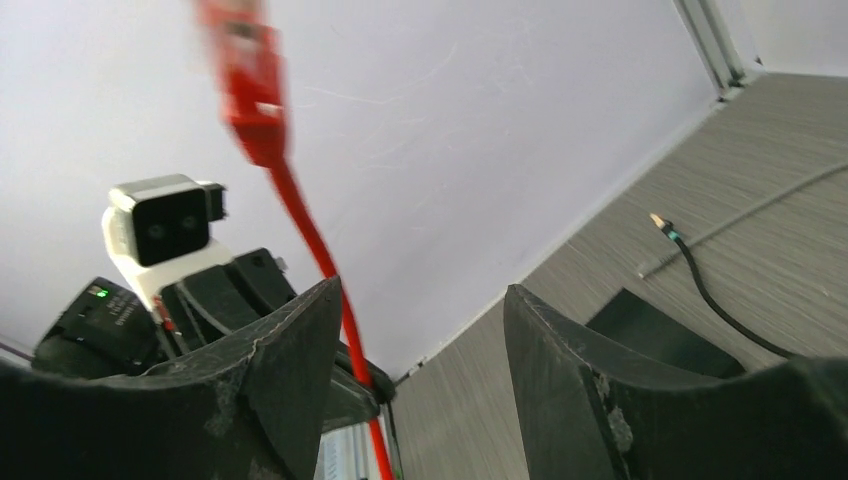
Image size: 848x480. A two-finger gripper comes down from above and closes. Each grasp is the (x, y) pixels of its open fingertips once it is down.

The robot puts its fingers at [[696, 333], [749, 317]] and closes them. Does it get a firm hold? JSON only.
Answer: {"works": false, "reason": "off_balance"}

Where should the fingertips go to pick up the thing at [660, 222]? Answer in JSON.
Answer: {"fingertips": [[683, 279], [710, 266]]}

